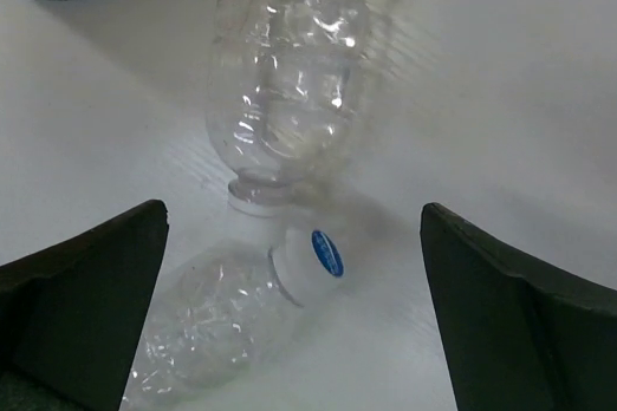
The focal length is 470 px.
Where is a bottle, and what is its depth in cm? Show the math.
Position in the image: (229, 310)
Edges: (185, 263), (243, 370)
Size in pixels = sqrt((243 - 185)^2 + (370 - 263)^2) = 122 px
Physical size ≈ 7.3 cm
Depth = focal length * physical size / size in pixels = 470 * 7.3 / 122 = 28.1 cm
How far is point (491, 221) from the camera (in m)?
0.218
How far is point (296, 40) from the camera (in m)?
0.232
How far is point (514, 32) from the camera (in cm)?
20.2
